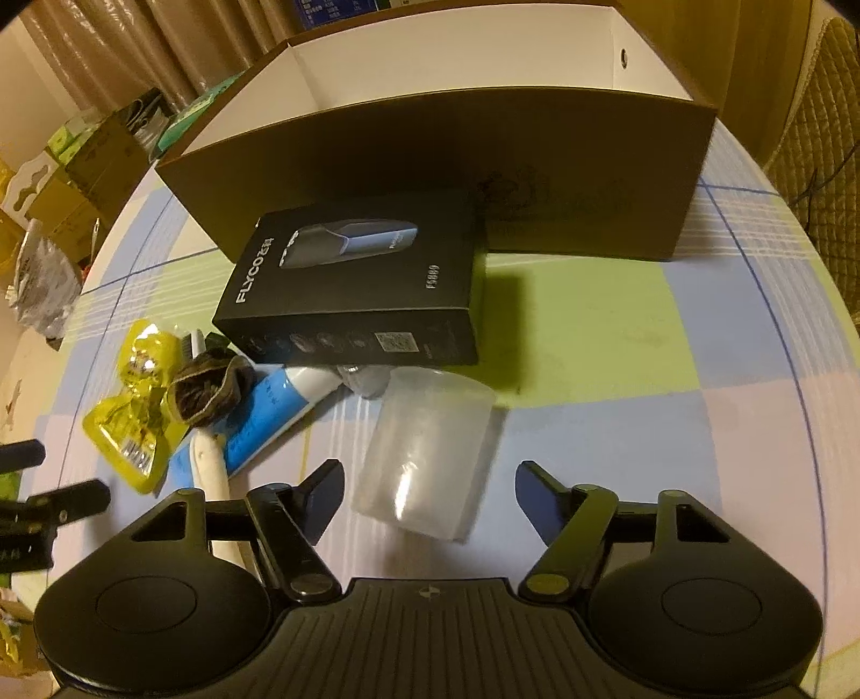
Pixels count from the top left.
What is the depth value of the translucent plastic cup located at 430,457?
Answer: 19.3 centimeters.
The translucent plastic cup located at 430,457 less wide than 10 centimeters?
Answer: Yes.
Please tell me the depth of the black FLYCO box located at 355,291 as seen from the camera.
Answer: 16.8 centimeters.
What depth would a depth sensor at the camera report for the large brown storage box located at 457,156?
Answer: 18.8 centimeters.
